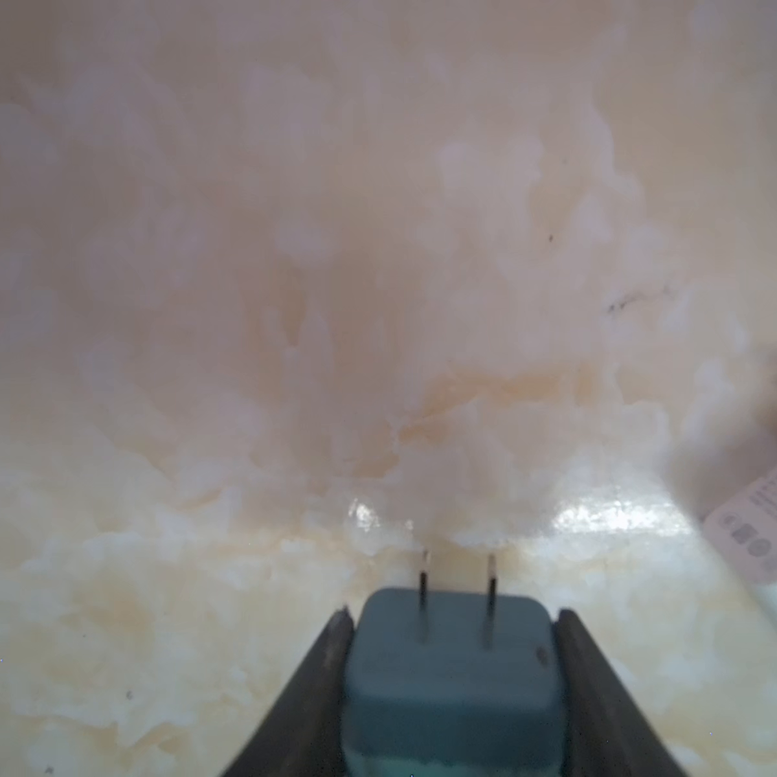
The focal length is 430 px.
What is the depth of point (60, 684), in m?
0.153
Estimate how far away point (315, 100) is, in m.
0.111
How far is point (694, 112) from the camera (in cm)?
10.6
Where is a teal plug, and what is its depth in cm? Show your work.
Position in the image: (455, 684)
Edge pixels: (346, 667), (560, 667)
Size in pixels = 560 − 346 = 214 px
True size ≈ 3.8 cm
Depth = focal length × true size ÷ size in pixels = 430 × 3.8 ÷ 214 = 7.6 cm
